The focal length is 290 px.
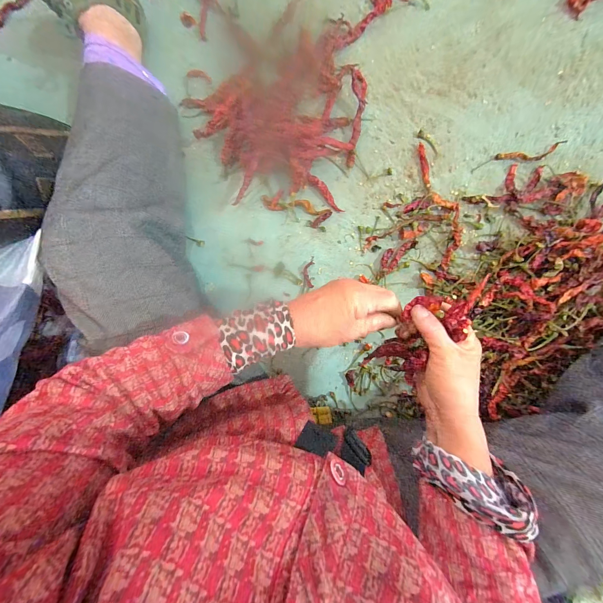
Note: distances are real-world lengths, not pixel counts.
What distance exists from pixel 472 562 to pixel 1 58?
2.945 ft

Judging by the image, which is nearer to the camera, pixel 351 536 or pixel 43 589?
pixel 43 589

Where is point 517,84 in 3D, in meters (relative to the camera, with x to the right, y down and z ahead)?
(0.325, -0.327, 0.430)

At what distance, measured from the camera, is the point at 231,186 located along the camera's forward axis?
0.464m

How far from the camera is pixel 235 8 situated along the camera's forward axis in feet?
1.485

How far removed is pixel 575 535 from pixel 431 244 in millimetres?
348

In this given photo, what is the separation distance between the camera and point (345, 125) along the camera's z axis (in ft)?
1.465

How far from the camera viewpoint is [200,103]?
1.495ft

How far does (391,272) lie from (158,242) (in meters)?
0.331

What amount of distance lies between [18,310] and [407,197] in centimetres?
52.5

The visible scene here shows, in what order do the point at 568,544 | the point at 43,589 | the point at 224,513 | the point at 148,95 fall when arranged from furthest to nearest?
the point at 148,95
the point at 568,544
the point at 224,513
the point at 43,589

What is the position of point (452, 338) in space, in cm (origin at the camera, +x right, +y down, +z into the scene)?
(14.3, 3.5, 27.1)

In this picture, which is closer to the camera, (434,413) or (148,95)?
(434,413)

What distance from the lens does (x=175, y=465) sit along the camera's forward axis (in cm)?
16.9

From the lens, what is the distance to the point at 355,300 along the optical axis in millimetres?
264

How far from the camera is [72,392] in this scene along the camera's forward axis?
0.686 feet

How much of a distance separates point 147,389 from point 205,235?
0.289m

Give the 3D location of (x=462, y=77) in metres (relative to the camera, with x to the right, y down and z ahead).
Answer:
(0.242, -0.337, 0.430)

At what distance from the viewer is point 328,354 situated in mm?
455

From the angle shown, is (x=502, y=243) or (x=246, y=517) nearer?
(x=246, y=517)

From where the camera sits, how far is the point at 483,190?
0.439 metres

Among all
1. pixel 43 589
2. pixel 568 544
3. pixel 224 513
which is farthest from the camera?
pixel 568 544

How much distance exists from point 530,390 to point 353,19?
0.609 m
